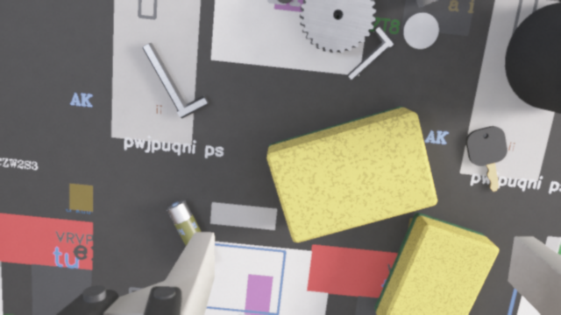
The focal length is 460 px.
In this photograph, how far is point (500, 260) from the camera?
1.136ft

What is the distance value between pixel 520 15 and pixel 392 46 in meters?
0.087

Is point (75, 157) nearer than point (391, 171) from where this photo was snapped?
No

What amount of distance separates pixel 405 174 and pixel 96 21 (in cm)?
22.9

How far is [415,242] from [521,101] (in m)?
0.123

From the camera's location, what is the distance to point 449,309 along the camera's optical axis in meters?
0.325

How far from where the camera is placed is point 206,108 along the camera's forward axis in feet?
1.052

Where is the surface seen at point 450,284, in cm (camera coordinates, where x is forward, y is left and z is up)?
(32.1, -11.9, -8.9)

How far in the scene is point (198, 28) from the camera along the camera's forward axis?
1.011 ft

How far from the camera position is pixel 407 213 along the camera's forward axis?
1.109ft

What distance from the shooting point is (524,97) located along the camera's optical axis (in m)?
0.308

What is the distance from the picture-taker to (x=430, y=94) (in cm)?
31.8

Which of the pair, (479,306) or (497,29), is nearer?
(497,29)

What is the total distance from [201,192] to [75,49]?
13.1 centimetres

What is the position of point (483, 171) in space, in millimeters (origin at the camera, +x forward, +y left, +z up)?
(330, -147, -10)

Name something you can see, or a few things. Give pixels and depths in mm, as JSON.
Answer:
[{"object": "coin", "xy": [421, 31], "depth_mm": 306}, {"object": "sponge", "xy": [351, 173], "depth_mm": 296}, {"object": "battery", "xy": [183, 220], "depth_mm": 325}, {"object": "hex key", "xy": [373, 53], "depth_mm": 307}, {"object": "gear", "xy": [337, 30], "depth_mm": 286}]

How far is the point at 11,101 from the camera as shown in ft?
1.051

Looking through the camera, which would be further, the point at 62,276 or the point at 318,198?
the point at 62,276
